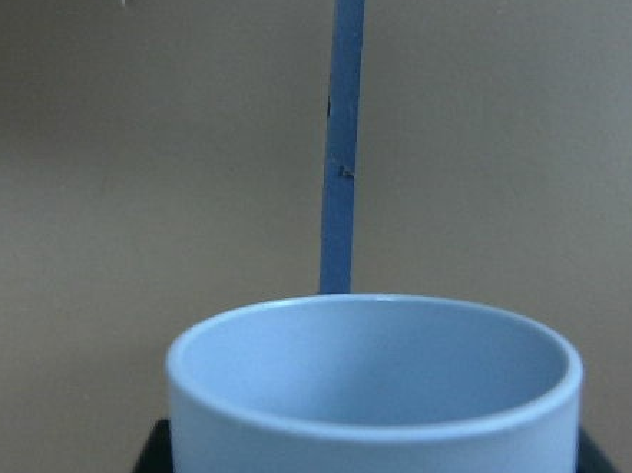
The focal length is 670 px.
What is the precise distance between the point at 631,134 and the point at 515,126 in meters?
0.04

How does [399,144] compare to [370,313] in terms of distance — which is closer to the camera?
[370,313]

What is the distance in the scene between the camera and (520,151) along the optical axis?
225 millimetres

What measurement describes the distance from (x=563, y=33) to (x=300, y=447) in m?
0.19

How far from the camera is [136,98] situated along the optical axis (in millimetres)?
209

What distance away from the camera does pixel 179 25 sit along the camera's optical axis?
0.21m

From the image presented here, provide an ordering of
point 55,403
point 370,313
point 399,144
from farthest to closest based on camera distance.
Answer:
point 399,144 > point 55,403 > point 370,313

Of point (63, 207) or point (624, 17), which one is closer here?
point (63, 207)

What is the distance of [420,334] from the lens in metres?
0.17

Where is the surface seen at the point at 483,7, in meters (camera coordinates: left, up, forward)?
(-0.058, 0.079, 0.227)

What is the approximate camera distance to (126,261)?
0.672 feet

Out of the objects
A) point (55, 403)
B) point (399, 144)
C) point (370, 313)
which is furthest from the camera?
point (399, 144)

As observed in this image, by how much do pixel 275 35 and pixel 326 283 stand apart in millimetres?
83

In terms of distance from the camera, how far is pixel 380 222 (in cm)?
21.6

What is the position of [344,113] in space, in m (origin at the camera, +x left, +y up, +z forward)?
(-0.009, 0.040, 0.218)

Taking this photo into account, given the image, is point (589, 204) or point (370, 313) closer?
point (370, 313)

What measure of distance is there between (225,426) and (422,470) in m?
0.03

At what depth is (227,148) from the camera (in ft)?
0.69

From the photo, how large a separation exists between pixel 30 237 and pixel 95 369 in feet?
0.15

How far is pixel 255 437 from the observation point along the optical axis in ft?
0.36

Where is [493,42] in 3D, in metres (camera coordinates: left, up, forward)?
(-0.061, 0.067, 0.227)

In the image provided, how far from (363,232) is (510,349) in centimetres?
6.2

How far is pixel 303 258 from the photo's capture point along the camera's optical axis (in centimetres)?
21.2
